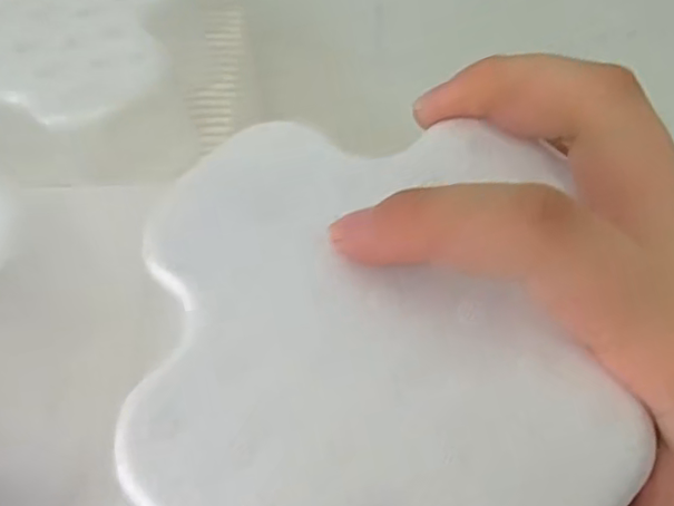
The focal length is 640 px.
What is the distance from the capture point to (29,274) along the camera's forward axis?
17.3 cm

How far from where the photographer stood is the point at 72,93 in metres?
0.268

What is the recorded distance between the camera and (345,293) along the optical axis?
149mm

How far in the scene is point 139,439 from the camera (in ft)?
0.453

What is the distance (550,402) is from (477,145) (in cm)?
7.0

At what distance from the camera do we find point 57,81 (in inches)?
10.59

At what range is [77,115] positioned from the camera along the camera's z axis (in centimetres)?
26.4

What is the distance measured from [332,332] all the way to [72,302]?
0.078 metres

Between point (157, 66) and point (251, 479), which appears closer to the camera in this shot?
point (251, 479)

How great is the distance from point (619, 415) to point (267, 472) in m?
0.077

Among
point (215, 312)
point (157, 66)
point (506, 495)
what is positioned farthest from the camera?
point (157, 66)

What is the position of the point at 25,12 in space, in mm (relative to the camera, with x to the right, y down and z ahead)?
(-127, -97, 288)

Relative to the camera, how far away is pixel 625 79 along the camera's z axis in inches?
5.88

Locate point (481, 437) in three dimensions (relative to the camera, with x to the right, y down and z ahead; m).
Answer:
(0.031, 0.039, 0.131)

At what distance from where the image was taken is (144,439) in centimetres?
13.8

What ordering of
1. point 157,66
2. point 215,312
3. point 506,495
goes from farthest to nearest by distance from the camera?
point 157,66 > point 215,312 > point 506,495

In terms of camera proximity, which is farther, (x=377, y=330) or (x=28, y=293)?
(x=28, y=293)

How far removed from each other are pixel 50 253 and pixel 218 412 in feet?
0.236

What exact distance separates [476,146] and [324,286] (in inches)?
2.17

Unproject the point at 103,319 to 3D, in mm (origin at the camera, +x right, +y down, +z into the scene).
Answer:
(-65, 19, 183)

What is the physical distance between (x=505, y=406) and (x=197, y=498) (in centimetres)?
6.8

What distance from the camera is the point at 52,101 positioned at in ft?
0.869

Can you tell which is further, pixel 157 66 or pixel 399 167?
pixel 157 66
